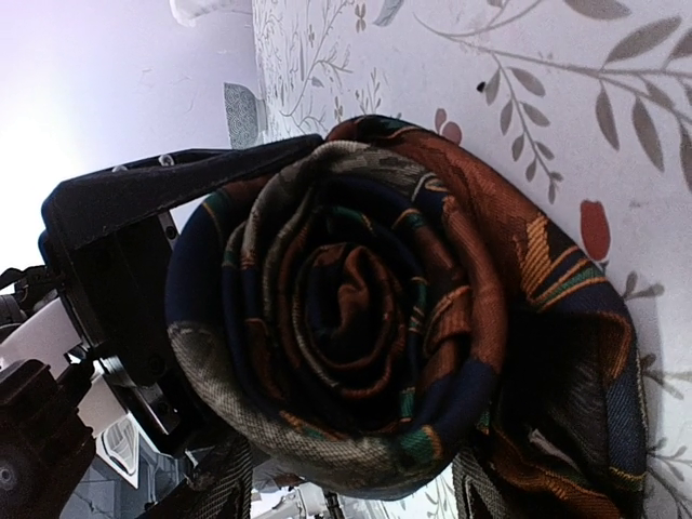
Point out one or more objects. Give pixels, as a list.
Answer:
- tie (357, 314)

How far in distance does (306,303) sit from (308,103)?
0.595 ft

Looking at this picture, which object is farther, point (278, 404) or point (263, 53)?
point (263, 53)

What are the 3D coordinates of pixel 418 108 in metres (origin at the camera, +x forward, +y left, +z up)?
(0.095, -0.020, 0.041)

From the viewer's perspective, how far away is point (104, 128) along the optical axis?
55.8 cm

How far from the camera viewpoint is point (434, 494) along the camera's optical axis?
0.136 meters

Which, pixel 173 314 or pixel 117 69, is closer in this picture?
pixel 173 314

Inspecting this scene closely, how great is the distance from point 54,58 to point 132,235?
2.203ft

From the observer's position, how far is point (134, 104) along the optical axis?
56.0cm

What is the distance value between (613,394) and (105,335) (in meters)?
0.129

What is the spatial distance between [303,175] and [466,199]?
0.037 meters

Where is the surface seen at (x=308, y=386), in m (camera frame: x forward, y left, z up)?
(0.071, 0.008, -0.026)

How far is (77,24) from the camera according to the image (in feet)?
1.440

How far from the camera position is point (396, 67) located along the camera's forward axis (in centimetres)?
10.1

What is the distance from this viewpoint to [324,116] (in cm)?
19.2

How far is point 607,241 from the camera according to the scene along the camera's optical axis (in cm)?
4.7

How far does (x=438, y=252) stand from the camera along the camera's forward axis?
0.071 m

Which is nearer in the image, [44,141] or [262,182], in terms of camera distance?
[262,182]
